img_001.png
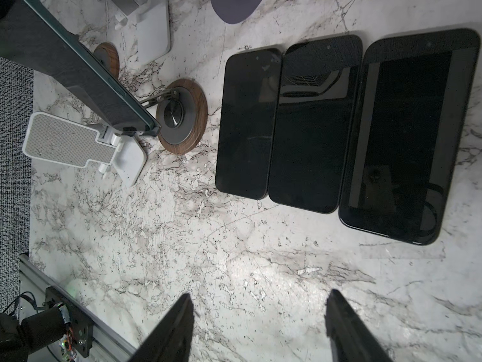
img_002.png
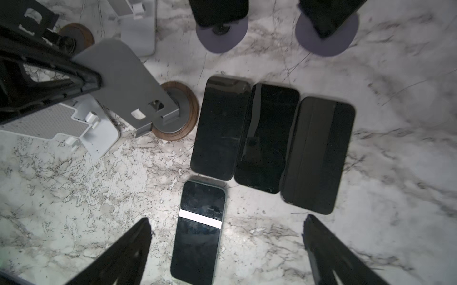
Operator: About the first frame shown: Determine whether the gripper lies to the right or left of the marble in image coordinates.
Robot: left
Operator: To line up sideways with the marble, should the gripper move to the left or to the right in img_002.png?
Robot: left
